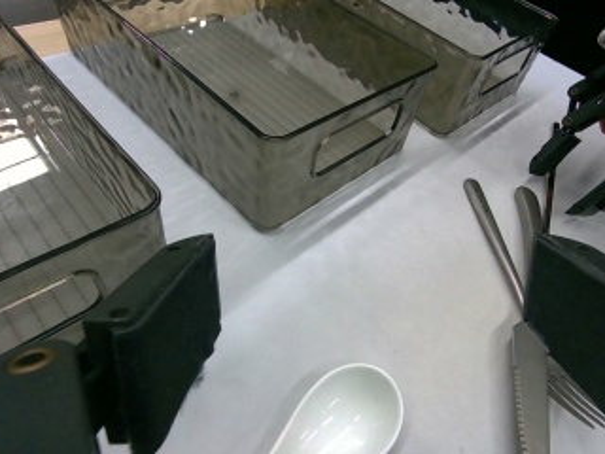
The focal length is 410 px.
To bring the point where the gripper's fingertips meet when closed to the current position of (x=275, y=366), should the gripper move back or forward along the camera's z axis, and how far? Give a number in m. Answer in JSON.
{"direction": "forward", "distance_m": 0.097}

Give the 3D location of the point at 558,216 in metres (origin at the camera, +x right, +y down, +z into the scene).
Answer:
(0.201, -0.008, 0.303)

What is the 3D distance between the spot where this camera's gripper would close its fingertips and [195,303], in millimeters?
50

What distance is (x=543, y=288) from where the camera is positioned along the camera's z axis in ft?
0.281

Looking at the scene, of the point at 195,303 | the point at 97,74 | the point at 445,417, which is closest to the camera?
the point at 195,303

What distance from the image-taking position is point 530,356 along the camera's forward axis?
0.220m

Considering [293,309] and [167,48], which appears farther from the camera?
[167,48]

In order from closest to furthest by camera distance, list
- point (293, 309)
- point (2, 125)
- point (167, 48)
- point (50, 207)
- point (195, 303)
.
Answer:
point (195, 303) → point (293, 309) → point (50, 207) → point (2, 125) → point (167, 48)

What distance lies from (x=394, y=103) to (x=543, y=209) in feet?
0.500

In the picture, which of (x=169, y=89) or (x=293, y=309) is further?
(x=169, y=89)

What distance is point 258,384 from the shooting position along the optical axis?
203mm

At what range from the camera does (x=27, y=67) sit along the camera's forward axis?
25.0 cm

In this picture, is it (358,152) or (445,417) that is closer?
(445,417)

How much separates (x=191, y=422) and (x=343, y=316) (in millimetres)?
92

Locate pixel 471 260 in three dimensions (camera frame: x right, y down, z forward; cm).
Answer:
(11.4, 2.2, 26.7)

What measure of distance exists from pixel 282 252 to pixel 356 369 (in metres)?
0.088

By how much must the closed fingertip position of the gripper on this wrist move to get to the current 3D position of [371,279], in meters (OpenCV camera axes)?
(0.023, 0.024, 0.137)

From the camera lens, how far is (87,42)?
0.321 m

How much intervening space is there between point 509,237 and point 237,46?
30.0 centimetres

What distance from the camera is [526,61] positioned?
14.59 inches

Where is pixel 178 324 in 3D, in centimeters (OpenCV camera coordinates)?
(-2.3, 1.8, 7.9)

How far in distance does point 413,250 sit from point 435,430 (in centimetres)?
11.0

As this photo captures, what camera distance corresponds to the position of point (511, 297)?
0.820ft

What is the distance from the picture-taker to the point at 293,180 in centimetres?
23.8

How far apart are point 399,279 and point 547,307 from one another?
0.550 feet

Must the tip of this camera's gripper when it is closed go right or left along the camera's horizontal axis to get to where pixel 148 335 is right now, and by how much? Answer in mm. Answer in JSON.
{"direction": "left", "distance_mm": 44}

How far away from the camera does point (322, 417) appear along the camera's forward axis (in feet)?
0.640
